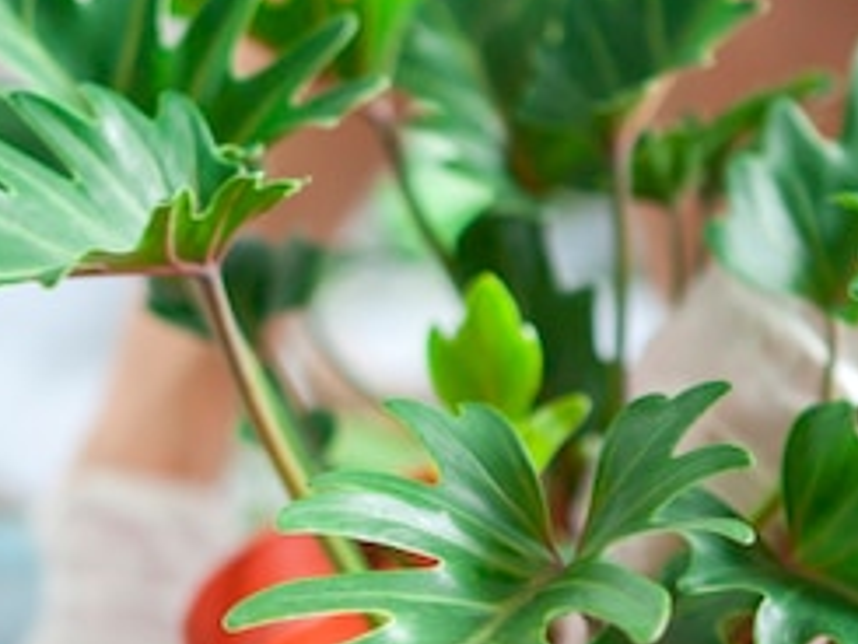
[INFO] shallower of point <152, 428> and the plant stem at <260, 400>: The plant stem at <260, 400>
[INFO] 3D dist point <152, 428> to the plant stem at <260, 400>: 0.37 m
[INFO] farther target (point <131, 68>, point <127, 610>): Point <127, 610>
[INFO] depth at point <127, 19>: 1.03 m
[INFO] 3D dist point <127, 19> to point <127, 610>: 0.36 m
